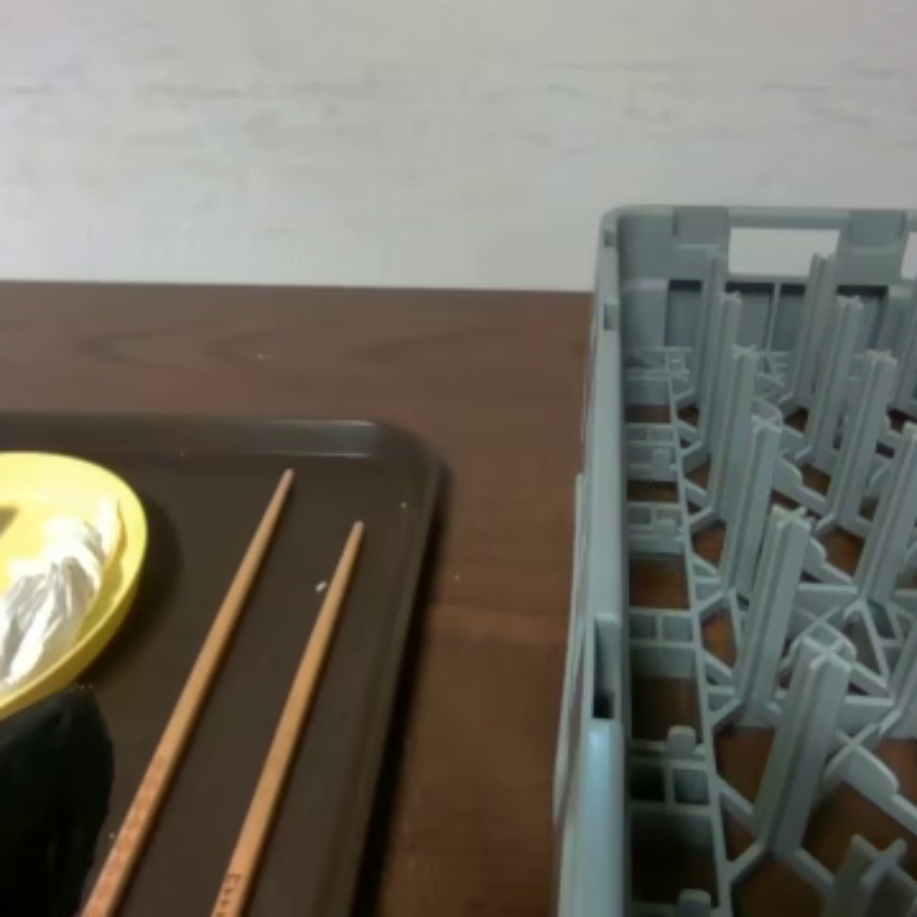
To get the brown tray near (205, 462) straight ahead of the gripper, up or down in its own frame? down
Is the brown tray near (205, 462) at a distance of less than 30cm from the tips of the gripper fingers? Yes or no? no
